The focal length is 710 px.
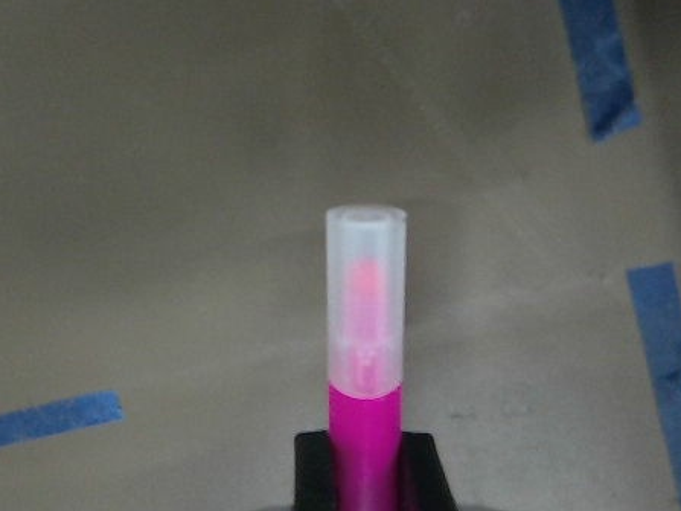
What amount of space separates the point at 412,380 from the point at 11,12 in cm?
12.9

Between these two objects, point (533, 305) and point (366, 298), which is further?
point (533, 305)

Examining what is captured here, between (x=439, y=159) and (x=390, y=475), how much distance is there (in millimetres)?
68

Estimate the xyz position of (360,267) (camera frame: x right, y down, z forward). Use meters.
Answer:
(0.004, 0.002, 0.143)

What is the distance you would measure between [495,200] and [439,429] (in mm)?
63

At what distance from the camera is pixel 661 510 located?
0.610 feet

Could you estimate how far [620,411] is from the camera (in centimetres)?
17.7

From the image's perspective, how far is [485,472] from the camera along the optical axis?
0.188m

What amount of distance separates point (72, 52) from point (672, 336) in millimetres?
152

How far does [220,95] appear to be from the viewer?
157 mm

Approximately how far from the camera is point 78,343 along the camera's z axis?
18.6cm

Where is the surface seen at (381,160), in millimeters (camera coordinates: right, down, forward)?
(9, -21, 159)

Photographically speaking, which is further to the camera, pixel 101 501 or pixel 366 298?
pixel 101 501

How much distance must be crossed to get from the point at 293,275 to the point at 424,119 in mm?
49

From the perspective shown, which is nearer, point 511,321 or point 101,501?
point 511,321

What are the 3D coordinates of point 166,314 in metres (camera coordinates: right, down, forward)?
(-0.045, 0.015, 0.180)

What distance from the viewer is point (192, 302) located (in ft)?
0.584

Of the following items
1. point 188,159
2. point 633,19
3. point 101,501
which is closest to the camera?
point 633,19

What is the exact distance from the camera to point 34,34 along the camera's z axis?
15.6 centimetres

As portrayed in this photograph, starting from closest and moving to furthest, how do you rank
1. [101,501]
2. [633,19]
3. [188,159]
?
1. [633,19]
2. [188,159]
3. [101,501]

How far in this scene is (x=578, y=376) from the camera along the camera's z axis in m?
0.174

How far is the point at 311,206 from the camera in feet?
0.541

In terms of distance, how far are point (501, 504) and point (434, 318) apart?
5.7 centimetres
